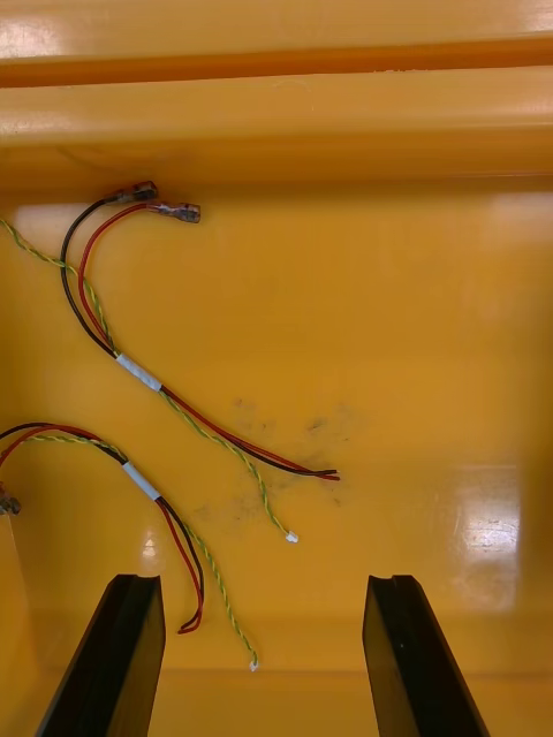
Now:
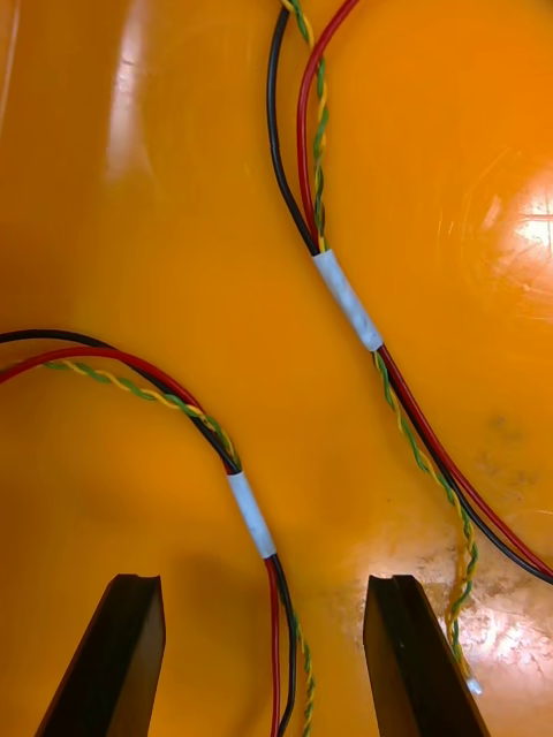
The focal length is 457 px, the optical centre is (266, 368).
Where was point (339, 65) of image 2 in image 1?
[93, 276]
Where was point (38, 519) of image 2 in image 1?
[50, 512]
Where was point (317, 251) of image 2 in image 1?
[116, 356]
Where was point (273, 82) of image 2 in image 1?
[68, 294]
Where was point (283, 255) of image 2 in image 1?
[105, 361]
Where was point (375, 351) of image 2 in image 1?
[159, 390]
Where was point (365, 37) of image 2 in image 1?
[98, 261]
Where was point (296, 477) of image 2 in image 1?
[155, 457]
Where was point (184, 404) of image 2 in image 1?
[89, 439]
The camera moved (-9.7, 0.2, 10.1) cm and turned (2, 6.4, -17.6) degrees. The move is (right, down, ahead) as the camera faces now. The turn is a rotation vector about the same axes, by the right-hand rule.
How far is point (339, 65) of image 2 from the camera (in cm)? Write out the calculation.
In image 1: (93, 276)
Lens distortion: small
With the camera's turn undone = (93, 276) rotated by (-2, -6.4, 17.6) degrees = (70, 231)
Disparity in x = 70 - 339 = -269 px
Pixels from centre = 70 - 266 = -196 px
Depth = (focal length · move right - pixels from centre · move ahead) / disparity = (457 · (-9.7) - (-196) · 10.1) / (-269) = (-4432.9 - (-1979.6)) / (-269) = -2453.3 / (-269) = 9.1 cm
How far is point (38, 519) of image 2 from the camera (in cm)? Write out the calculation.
In image 1: (50, 512)
Lens distortion: small
With the camera's turn undone = (50, 512) rotated by (-2, -6.4, 17.6) degrees = (-58, 454)
Disparity in x = -58 - 38 = -96 px
Pixels from centre = -58 - 266 = -324 px
Depth = (focal length · move right - pixels from centre · move ahead) / disparity = (457 · (-9.7) - (-324) · 10.1) / (-96) = (-4432.9 - (-3272.4)) / (-96) = -1160.5 / (-96) = 12.1 cm
